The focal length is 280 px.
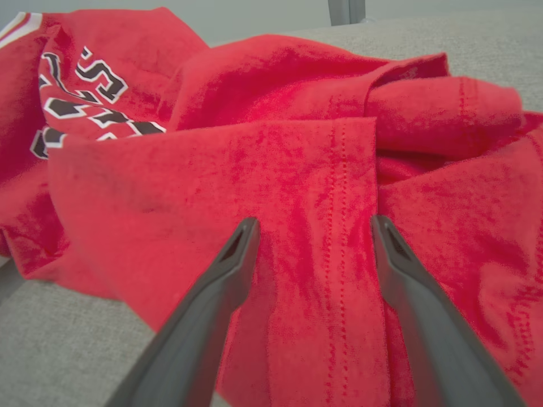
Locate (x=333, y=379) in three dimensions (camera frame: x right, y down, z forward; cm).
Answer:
(2.1, 5.9, 9.1)

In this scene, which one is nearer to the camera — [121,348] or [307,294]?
[307,294]

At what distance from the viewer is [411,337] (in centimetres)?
6.6

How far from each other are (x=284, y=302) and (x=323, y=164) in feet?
0.192

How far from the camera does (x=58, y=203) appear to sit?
153mm

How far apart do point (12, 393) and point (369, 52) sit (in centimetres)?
31.2

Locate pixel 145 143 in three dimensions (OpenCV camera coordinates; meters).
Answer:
(-0.060, -0.029, 0.141)

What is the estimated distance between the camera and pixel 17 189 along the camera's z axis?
18.3 cm

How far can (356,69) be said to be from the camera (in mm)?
144

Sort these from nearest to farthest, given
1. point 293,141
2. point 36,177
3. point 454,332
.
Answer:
point 454,332, point 293,141, point 36,177

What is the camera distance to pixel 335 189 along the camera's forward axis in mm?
115

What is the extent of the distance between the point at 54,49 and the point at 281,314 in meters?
0.277

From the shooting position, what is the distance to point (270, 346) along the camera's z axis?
4.06 inches

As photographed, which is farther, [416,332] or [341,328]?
[341,328]

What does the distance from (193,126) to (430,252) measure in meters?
0.134

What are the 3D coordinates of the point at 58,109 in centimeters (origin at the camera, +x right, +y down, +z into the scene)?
(-13.9, -6.2, 19.5)

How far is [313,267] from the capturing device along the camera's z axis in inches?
4.27

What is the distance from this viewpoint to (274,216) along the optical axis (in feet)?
0.397

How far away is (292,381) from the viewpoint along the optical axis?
0.316ft

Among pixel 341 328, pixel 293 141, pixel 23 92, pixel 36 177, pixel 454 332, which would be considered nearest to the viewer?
pixel 454 332

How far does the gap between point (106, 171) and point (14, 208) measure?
0.070 metres

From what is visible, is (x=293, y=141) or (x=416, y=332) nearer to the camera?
(x=416, y=332)

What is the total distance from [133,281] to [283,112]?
4.20 inches
